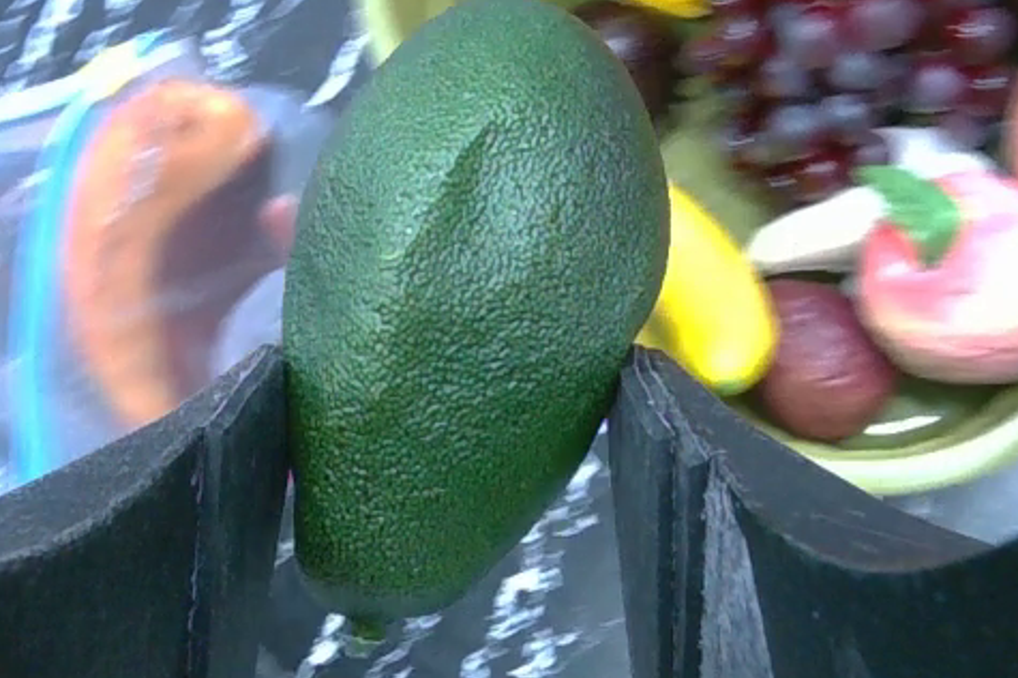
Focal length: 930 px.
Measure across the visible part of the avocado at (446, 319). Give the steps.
Physical size ≈ 9.1 cm
Opposite edges: (321, 599), (580, 21)
Size in the image = √((580 - 321)² + (599 - 21)²) = 633 px
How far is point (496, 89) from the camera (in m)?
0.122
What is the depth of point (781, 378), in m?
0.328
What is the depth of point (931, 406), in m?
0.328
